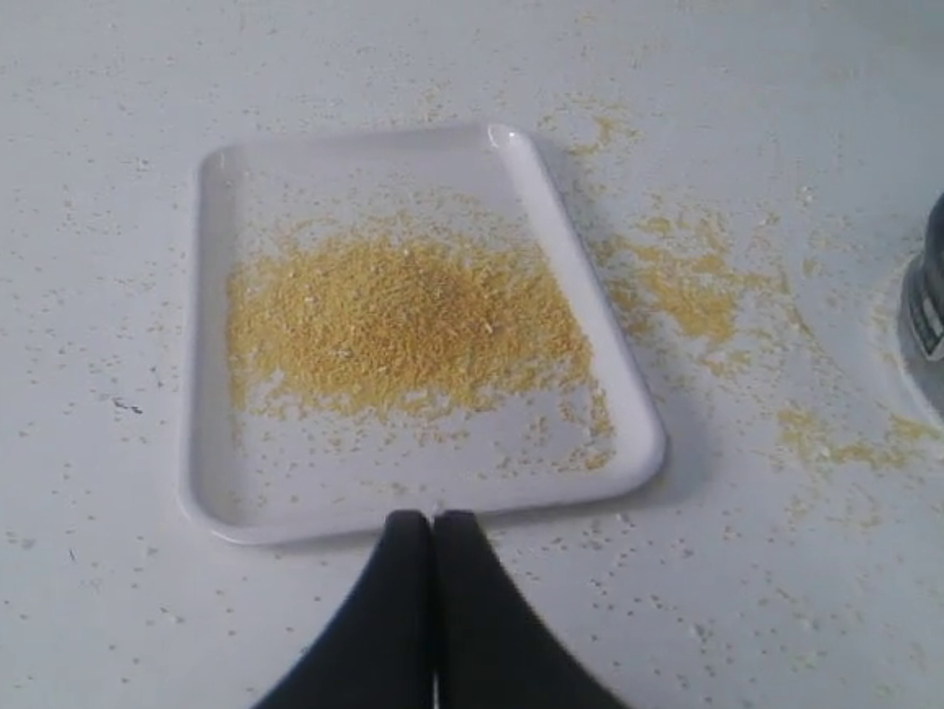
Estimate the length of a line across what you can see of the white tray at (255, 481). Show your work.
Actual size ≈ 19.1 cm
Opposite edges: (189, 351), (605, 297)
Size in the image = √((605 − 189)² + (351 − 297)²) = 419 px
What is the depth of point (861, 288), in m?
0.396
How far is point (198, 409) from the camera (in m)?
0.336
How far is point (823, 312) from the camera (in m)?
0.384
